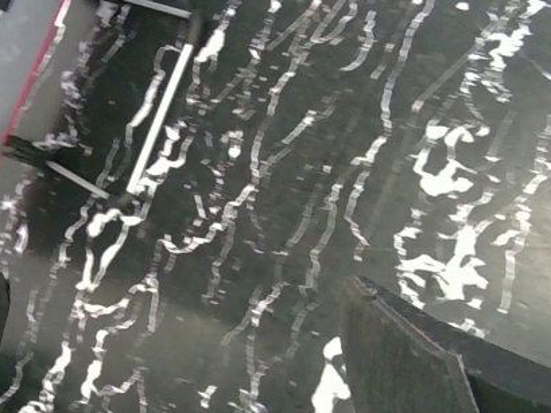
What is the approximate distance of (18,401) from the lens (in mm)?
453

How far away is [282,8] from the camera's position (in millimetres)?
403

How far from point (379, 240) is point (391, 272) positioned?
20mm

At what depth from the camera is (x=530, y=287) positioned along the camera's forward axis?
0.309m

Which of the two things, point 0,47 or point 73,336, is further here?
point 73,336

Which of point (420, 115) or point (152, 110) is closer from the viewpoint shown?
point (420, 115)

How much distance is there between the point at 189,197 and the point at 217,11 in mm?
138

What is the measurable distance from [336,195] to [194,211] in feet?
0.340

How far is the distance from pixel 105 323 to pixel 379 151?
234 mm

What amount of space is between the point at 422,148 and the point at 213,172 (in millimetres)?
140

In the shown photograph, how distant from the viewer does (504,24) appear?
0.337 metres

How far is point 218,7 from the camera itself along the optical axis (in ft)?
1.405

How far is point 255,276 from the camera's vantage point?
37.7cm

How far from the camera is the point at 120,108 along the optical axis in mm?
455

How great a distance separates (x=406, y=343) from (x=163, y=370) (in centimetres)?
32.1

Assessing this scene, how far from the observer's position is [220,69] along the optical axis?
0.418m

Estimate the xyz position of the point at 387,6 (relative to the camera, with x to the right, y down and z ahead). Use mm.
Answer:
(67, -122, 370)

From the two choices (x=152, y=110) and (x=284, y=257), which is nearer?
(x=284, y=257)

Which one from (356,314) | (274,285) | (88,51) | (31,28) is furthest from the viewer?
(88,51)

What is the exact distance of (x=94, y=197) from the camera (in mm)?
452

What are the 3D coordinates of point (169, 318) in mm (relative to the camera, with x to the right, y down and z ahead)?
(-75, 78, 401)

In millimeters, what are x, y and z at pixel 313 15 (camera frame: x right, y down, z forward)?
(23, -125, 392)

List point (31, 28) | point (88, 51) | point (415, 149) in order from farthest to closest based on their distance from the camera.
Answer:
point (88, 51) → point (31, 28) → point (415, 149)
